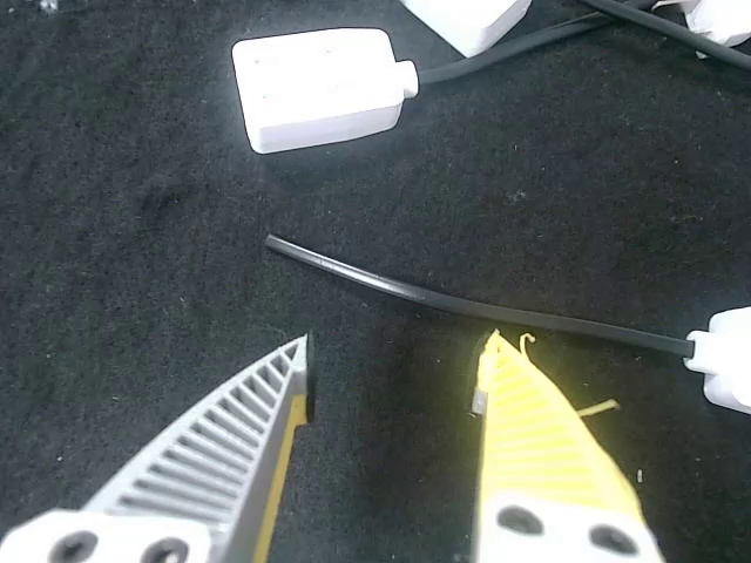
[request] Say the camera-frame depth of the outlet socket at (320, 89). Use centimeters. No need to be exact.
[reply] 16 centimeters.
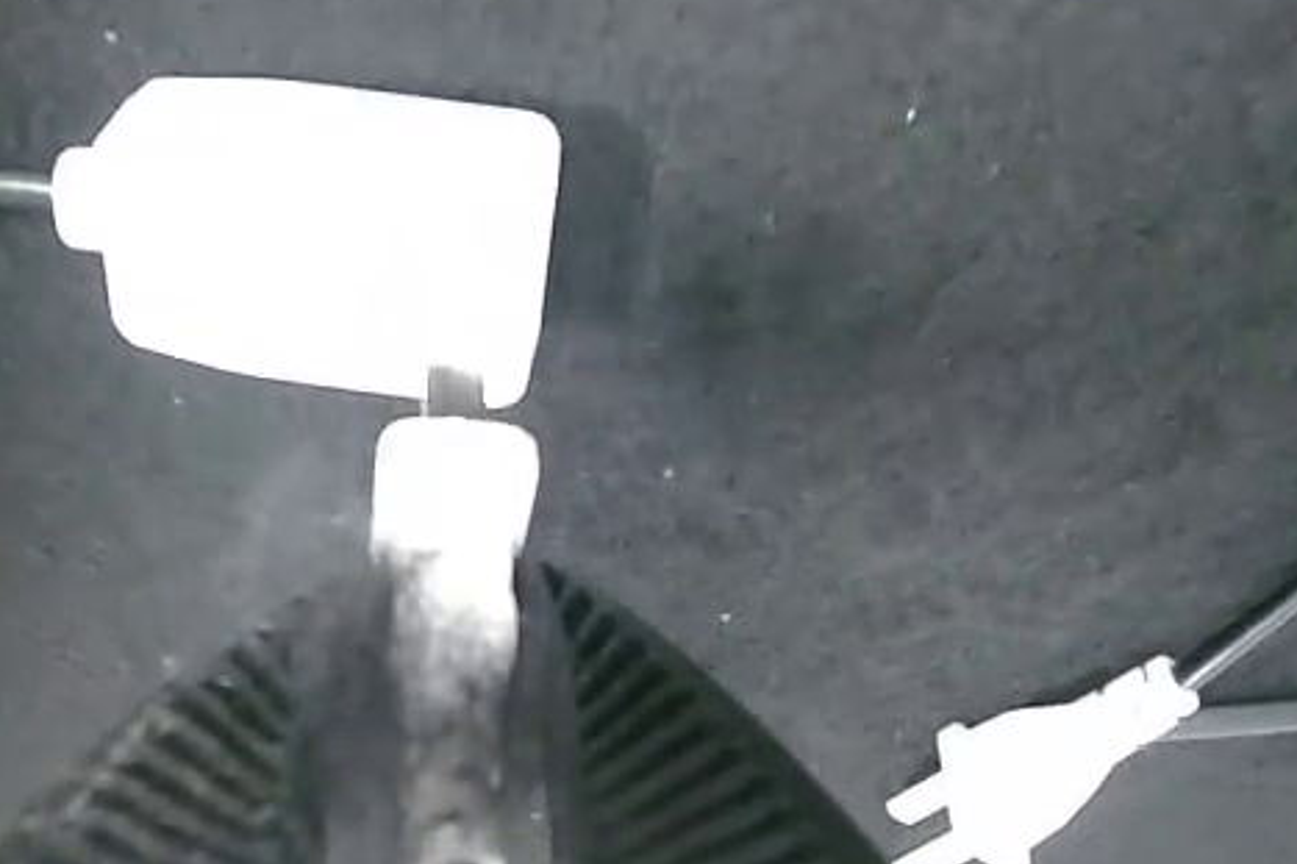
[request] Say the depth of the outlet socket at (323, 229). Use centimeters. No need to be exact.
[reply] 13 centimeters.
